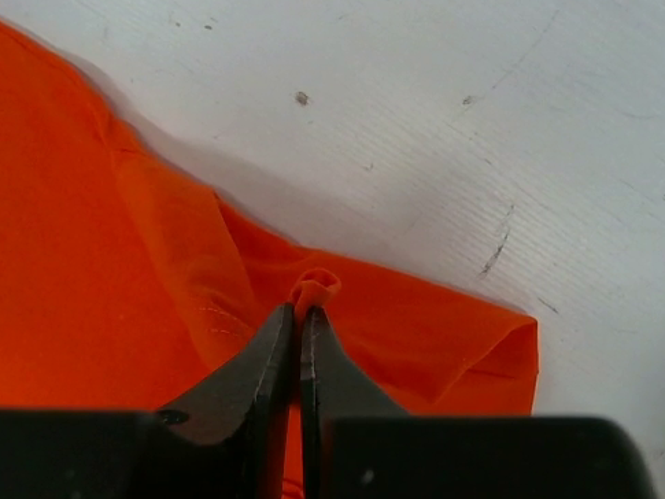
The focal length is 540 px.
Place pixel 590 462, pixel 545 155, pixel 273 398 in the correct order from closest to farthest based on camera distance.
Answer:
1. pixel 590 462
2. pixel 273 398
3. pixel 545 155

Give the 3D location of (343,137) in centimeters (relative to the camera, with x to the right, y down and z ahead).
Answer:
(0.5, -5.1, 24.5)

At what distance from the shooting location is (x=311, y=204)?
0.250 m

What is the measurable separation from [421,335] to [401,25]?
0.138 m

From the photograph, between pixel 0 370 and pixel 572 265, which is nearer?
pixel 572 265

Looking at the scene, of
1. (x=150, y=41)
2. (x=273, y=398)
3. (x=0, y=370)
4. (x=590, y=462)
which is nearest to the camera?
(x=590, y=462)

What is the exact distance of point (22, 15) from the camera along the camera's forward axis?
263mm

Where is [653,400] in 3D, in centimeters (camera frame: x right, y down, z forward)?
(14.1, 6.7, 23.5)

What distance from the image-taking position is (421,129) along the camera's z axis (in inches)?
9.43

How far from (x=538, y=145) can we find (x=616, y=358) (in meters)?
0.099

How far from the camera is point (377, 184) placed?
0.245 m

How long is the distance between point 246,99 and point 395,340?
132 mm

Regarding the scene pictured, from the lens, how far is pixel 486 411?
0.804 ft

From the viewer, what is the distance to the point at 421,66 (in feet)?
0.778

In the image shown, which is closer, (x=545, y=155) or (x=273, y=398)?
(x=273, y=398)

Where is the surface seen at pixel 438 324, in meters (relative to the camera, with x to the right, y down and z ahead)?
(0.048, 0.034, 0.244)

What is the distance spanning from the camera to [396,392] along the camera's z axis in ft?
0.801

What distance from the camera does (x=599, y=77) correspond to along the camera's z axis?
0.743ft

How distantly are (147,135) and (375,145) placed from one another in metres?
0.110

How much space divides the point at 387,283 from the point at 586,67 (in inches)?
4.89

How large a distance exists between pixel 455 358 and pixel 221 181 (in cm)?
13.6

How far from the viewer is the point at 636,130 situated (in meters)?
0.226
